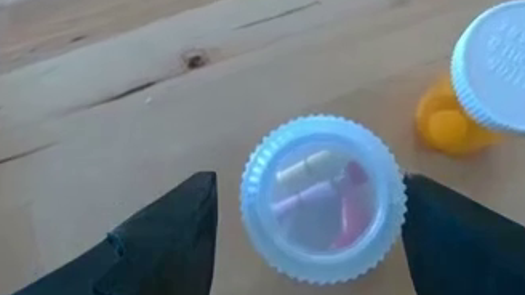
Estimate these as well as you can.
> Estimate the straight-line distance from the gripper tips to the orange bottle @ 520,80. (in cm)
4.6cm
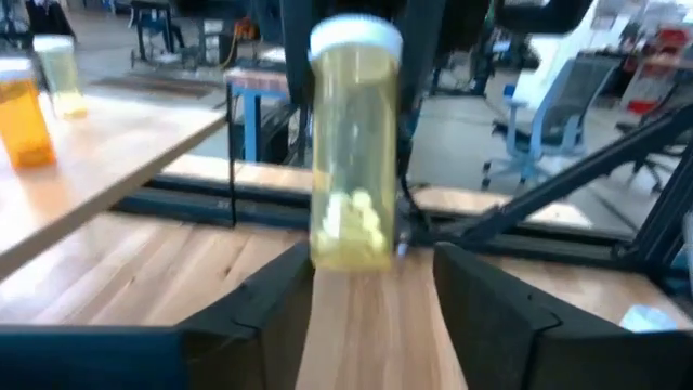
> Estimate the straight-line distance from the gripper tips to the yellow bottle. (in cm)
3.6cm
